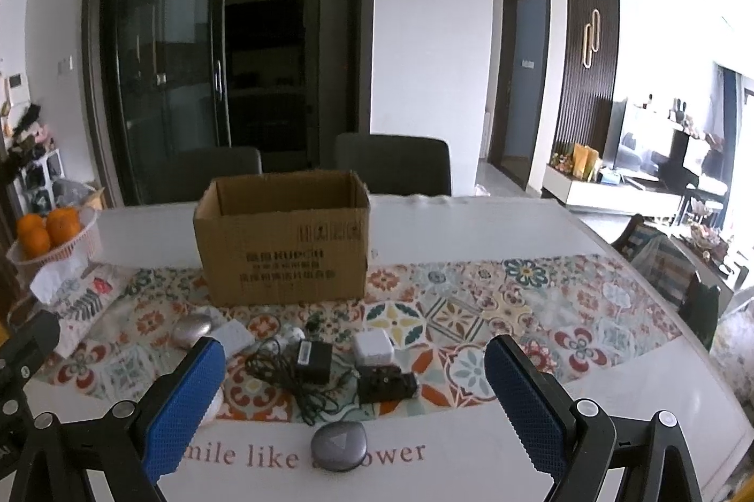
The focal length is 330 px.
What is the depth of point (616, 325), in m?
0.418
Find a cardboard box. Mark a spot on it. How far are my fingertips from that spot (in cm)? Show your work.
Where the fingertips would meet: at (356, 337), depth ~ 12.9 cm
Cardboard box: at (275, 238), depth ~ 41.1 cm
Forward = object depth - fingertip depth = 41.1 - 12.9 = 28.2 cm
Right of the fingertips ~ -10.0 cm
Down from the fingertips ~ -4.6 cm
Total distance = sqrt(forward**2 + right**2 + down**2) = sqrt(28.2**2 + (-10.0)**2 + (-4.6)**2) = 30.3 cm
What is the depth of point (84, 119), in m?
1.288
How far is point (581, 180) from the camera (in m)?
2.145
